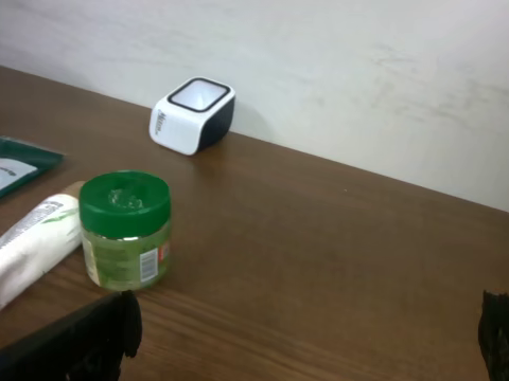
left/right shift for the green-lidded jar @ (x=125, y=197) (centimeters; positive means right): -14
remaining gripper advance to the green-lidded jar (centimeters): 17
